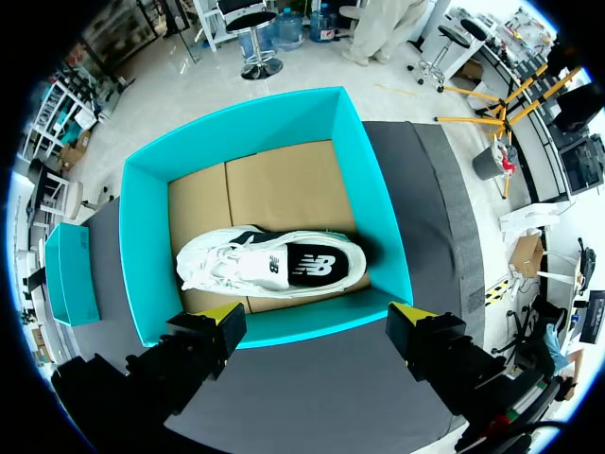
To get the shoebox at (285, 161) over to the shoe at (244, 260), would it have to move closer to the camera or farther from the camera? closer
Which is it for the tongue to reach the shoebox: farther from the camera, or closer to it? farther
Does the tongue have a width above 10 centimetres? no
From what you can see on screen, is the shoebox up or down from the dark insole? up
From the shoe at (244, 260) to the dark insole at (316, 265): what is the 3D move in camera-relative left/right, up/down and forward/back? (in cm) right by 8.8, down by 1.2, forward by 4.7
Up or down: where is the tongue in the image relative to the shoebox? down
